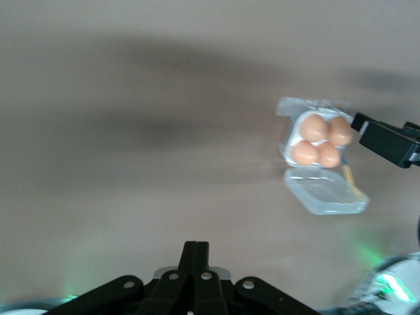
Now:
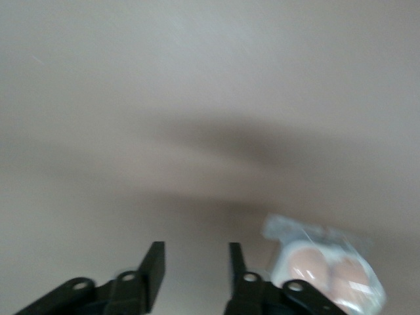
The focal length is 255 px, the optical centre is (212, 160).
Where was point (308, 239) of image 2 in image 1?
[311, 109]
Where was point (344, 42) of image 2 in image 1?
out of view
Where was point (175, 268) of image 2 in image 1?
[213, 156]
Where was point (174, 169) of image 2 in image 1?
[206, 74]
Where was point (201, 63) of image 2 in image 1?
out of view
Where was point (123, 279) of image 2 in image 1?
on the gripper
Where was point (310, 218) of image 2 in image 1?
[309, 94]
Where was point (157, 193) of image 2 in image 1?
[194, 98]
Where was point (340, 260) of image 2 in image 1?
[333, 118]
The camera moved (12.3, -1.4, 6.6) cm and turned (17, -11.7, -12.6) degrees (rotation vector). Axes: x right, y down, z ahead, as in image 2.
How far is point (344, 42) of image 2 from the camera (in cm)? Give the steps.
Match in image 1: out of view, so can't triangulate
Depth by eye ≈ 24.8 cm
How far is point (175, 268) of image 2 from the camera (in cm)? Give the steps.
Match in image 1: (213, 156)
Lens distortion: small
Without the rotation = (213, 156) rotated by (-17, 11.7, 12.6) degrees = (259, 240)
Shift in x = 259 − 175 = 84 px
Pixels from centre = 259 − 212 = 47 px
Depth = (focal length × move right − pixels from centre × move ahead) / shift = (255 × 12.3 − 47 × 6.6) / 84 = (3136.5 − 310.2) / 84 = 2826.3 / 84 = 33.6 cm
